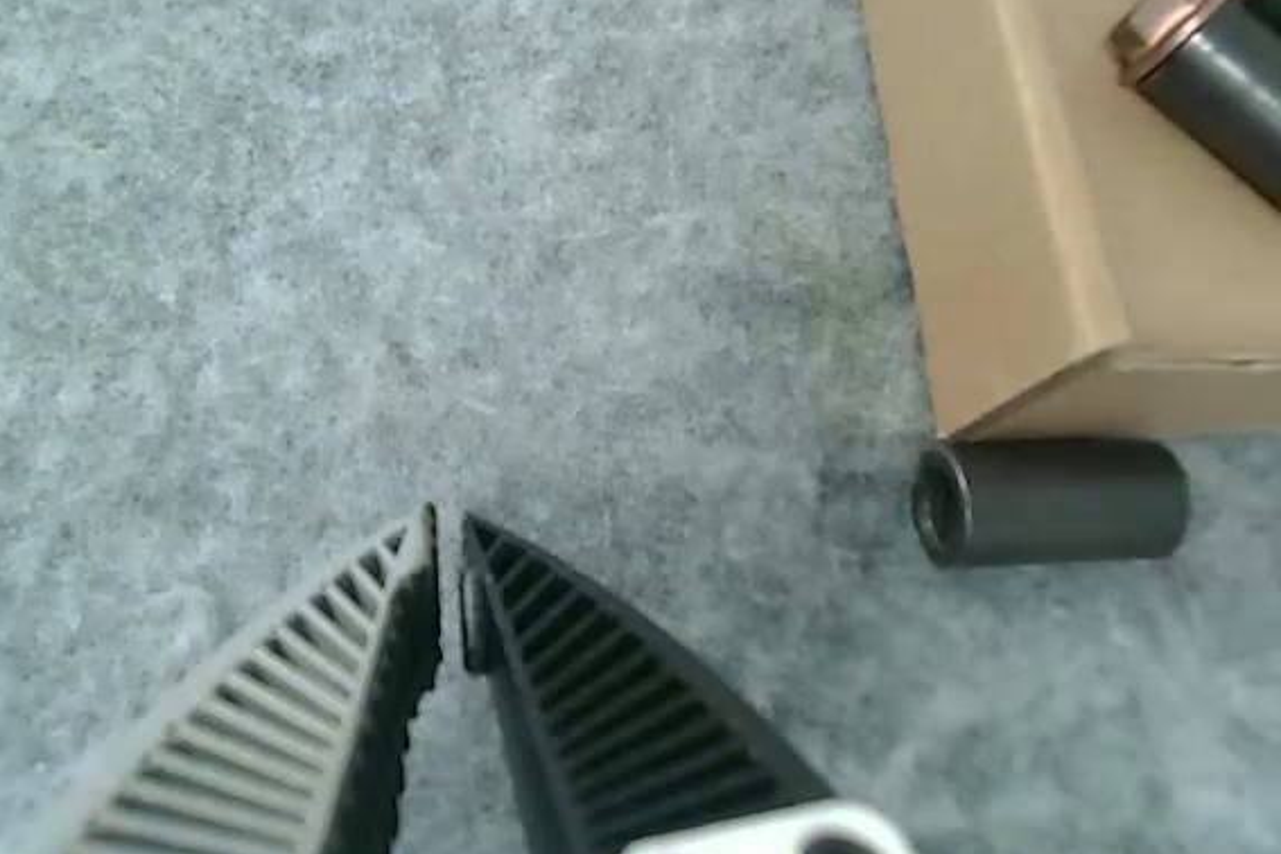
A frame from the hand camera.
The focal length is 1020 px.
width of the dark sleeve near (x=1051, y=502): 0.6 inches
